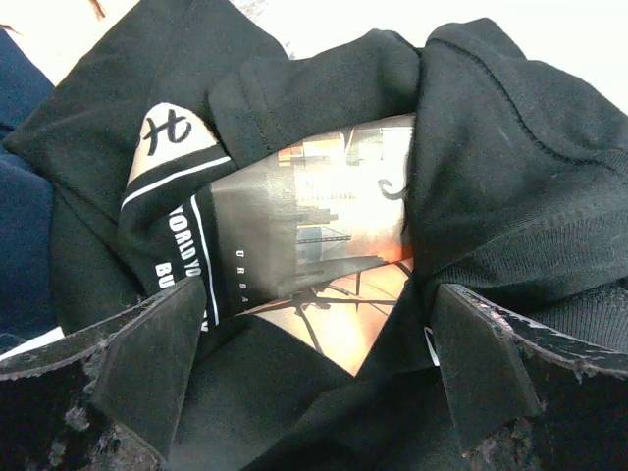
Between the spot at pixel (379, 178) and the spot at pixel (475, 421), the lens is nearest to the spot at pixel (475, 421).
Checking the spot at pixel (69, 203) against the spot at pixel (500, 110), the farther from the camera turns out to be the spot at pixel (69, 203).
From where the picture was taken, the black t-shirt seen at (491, 137) is about 13.8 cm away.
A string stretched from the spot at pixel (379, 178) to the black t-shirt seen at (491, 137) would measure 4.3 cm.
Seen from the camera, the spot at pixel (396, 330) lies at a depth of 14.5 cm.
Measured from the camera, the spot at pixel (360, 161) is 14.4 cm away.
From the viewpoint of this photo, the spot at pixel (477, 427) is 10.2 cm away.
The real-world distance between the spot at pixel (360, 161) and the spot at pixel (500, 110) is approximately 5.5 cm.
